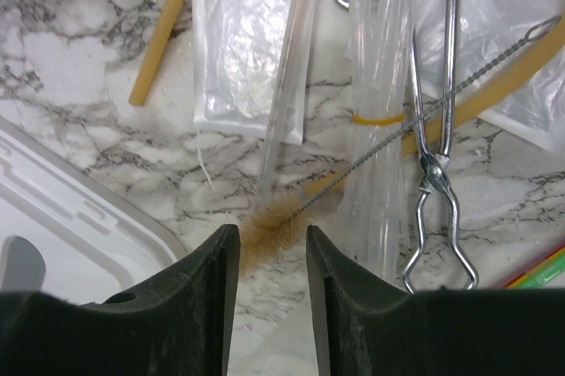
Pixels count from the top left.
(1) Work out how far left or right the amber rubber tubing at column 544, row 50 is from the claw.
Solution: It's 10.3 cm to the right.
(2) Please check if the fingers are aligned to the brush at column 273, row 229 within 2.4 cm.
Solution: no
